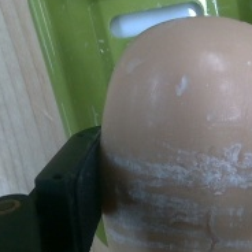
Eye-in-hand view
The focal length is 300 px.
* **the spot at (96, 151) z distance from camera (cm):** 8.2
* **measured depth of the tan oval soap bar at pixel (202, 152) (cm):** 6.7
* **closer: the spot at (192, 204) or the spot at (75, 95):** spot at (192, 204)
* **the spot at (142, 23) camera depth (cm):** 13.3
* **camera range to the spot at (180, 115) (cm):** 6.7
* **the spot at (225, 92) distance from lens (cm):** 6.5
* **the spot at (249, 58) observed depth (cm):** 6.7
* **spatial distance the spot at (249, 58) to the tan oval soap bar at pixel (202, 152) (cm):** 2.5
